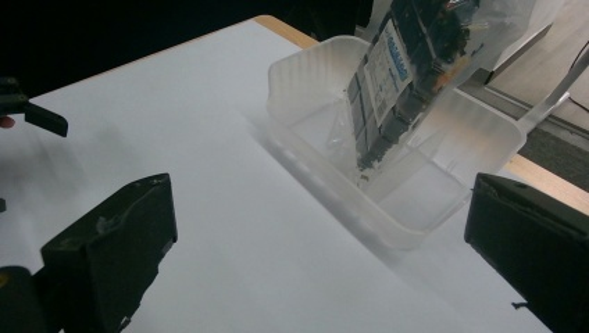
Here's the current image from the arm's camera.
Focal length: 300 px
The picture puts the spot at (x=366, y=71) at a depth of 13.2 inches.
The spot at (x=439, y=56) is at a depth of 8.2 inches.
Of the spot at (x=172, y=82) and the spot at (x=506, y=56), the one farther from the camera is the spot at (x=506, y=56).
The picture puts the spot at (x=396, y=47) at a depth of 10.7 inches.
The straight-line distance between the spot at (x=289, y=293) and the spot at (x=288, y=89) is 9.1 inches.
